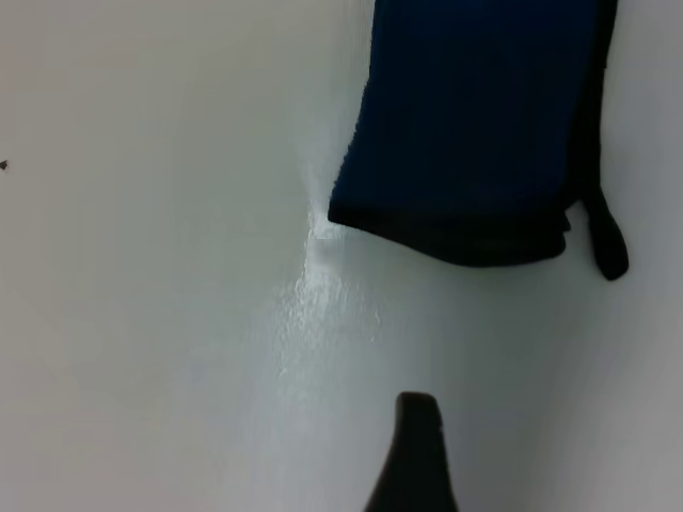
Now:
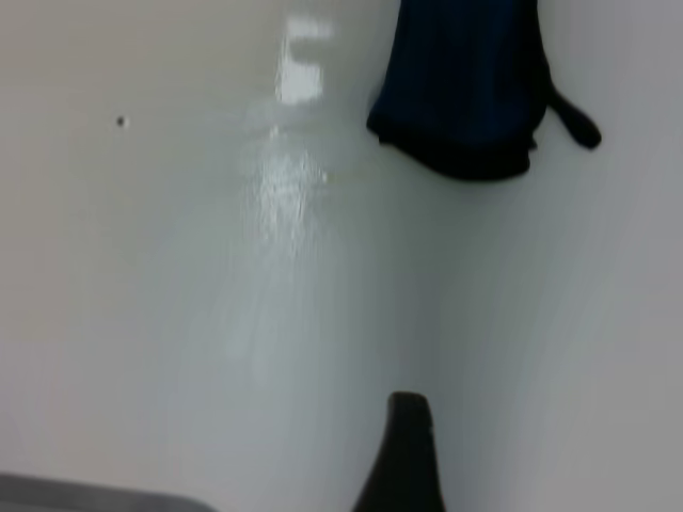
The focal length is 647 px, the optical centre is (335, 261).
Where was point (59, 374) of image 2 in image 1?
out of view
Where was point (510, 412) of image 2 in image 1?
out of view
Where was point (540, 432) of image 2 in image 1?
out of view
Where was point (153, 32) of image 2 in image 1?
[47, 62]
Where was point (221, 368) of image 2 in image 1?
[136, 481]
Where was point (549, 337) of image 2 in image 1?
[565, 442]
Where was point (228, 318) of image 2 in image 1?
[144, 414]
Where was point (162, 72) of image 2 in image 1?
[58, 107]
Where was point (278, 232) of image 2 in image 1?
[203, 301]
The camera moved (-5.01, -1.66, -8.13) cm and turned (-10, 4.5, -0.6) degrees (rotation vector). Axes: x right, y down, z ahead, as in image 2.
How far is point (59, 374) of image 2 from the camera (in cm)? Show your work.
In image 1: out of view, so can't triangulate
Depth ~ 39.2 cm
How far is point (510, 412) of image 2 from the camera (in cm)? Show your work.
In image 1: out of view, so can't triangulate
Depth ~ 41.9 cm
